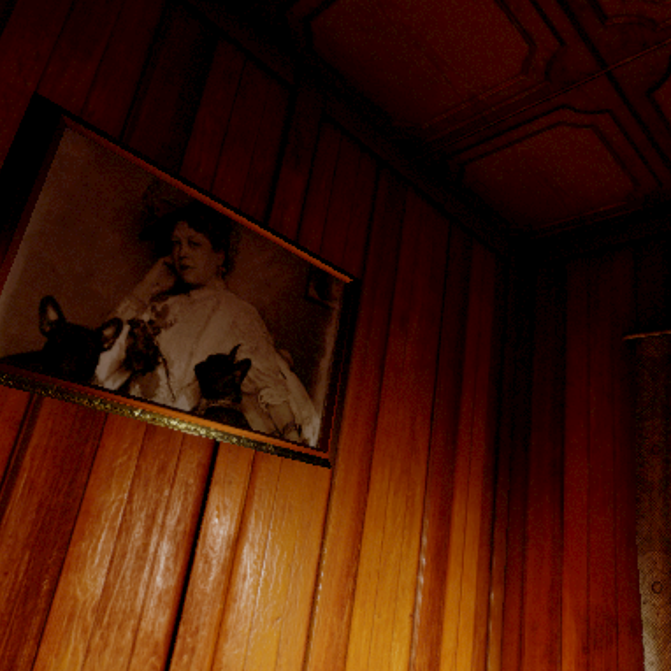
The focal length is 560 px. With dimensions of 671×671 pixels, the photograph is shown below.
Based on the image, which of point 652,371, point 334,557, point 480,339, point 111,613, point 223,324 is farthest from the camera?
point 480,339

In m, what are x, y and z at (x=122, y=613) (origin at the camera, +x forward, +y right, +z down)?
(1.26, -0.47, 0.61)

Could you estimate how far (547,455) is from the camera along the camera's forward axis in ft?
7.60

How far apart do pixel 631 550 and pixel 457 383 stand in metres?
0.85

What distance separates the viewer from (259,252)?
165cm

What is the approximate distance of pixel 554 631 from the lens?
81.5 inches

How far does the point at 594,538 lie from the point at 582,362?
0.70 m

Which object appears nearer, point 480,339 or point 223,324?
point 223,324

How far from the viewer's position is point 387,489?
74.2 inches

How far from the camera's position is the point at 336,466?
1745 mm

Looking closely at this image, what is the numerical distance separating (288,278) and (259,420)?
44 centimetres

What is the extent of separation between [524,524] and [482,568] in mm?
265

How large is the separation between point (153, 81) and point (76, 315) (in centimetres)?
68

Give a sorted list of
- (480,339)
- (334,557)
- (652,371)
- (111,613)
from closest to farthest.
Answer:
(111,613) < (334,557) < (652,371) < (480,339)

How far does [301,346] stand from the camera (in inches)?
67.0

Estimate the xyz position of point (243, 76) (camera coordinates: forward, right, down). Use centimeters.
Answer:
(172, -28, -79)

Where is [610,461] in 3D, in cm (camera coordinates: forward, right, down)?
(213, 106, 48)

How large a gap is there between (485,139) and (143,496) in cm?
168

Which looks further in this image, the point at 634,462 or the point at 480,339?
the point at 480,339

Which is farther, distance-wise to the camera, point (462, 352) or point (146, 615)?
point (462, 352)

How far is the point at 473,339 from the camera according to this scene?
2375 millimetres

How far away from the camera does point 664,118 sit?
185 cm

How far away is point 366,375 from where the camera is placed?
1.90 metres
